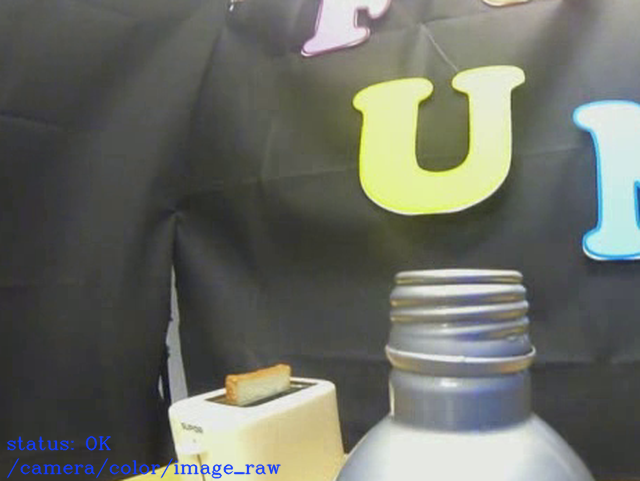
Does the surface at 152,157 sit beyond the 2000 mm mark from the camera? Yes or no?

no

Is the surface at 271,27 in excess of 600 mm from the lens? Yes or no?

yes

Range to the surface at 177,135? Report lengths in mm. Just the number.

1096

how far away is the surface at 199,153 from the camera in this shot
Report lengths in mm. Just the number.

1081

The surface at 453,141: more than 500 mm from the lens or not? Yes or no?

yes

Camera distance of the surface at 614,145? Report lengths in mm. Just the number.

573

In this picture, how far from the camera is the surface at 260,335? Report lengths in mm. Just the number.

870

